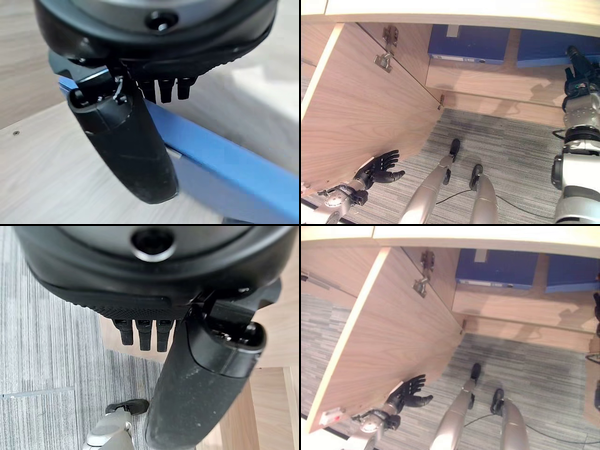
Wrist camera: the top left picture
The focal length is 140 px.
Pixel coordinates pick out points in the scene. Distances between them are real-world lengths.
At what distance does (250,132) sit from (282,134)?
0.100ft

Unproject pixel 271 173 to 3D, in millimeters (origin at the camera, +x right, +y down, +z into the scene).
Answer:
(83, 38, 95)

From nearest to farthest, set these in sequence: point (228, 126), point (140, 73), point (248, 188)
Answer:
point (140, 73) < point (248, 188) < point (228, 126)

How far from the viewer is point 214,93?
183 millimetres

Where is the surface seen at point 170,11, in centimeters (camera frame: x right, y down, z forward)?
(0.6, -3.2, 4.3)

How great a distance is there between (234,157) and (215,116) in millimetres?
107

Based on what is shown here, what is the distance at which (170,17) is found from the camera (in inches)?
1.77

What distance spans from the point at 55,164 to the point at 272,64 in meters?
0.40

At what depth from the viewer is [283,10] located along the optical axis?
0.11 m

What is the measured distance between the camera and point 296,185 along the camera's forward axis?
8.8 centimetres

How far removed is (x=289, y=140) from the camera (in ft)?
0.51

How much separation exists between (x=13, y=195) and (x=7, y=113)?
18.5 cm

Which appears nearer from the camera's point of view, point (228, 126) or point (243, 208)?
point (243, 208)

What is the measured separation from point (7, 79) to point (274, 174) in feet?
1.45

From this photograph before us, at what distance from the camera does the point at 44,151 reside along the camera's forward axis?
320 mm

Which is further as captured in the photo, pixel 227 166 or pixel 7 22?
pixel 7 22

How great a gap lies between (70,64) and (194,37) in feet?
0.17

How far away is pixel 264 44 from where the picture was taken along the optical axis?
131 millimetres

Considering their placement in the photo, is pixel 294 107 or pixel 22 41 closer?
pixel 294 107

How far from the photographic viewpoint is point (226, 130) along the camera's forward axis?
200 millimetres

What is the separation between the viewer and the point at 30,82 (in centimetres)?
33.2

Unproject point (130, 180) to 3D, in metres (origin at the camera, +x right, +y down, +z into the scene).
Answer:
(-0.011, 0.035, 0.078)

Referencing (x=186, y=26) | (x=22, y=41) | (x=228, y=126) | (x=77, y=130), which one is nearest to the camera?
(x=186, y=26)
